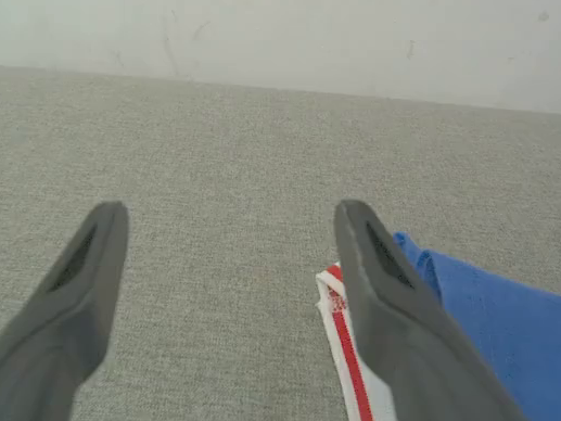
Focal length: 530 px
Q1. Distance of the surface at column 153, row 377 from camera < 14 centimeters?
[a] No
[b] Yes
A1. [a]

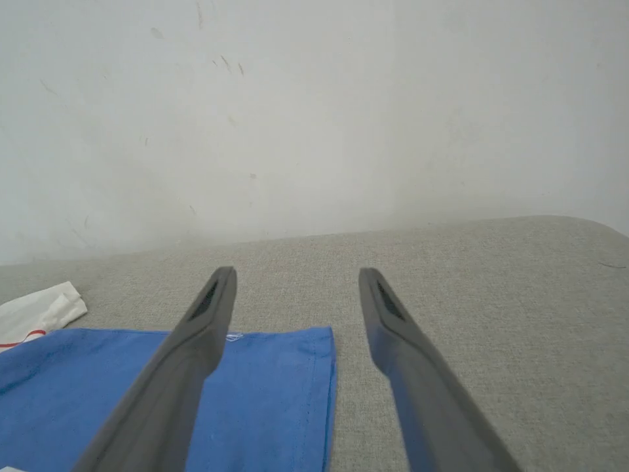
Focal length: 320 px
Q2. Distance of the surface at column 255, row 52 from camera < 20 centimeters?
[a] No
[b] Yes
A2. [a]

